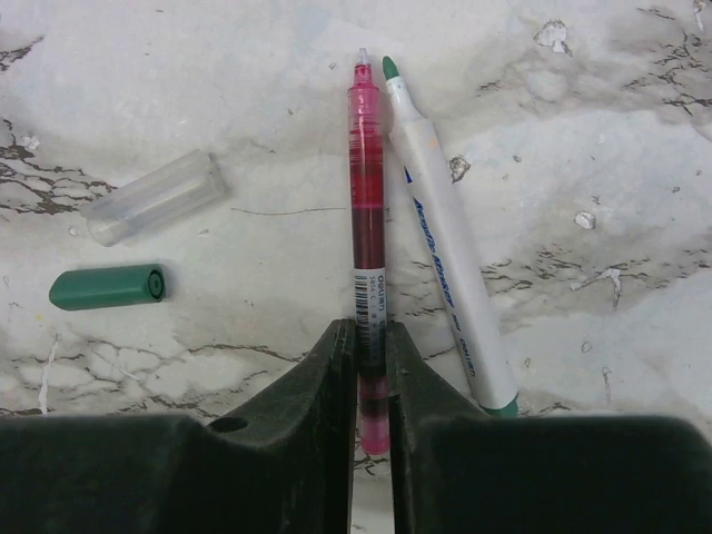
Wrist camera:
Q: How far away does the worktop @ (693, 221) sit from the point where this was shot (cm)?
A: I'd say 13.6 centimetres.
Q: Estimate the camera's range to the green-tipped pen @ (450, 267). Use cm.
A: Roughly 13.6 centimetres from the viewpoint.
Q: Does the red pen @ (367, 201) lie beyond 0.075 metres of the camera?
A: Yep.
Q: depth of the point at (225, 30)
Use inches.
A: I'd estimate 5.7 inches.
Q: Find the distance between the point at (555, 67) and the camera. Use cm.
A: 13.4 centimetres from the camera.
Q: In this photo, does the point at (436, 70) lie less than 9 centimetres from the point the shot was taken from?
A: Nope.
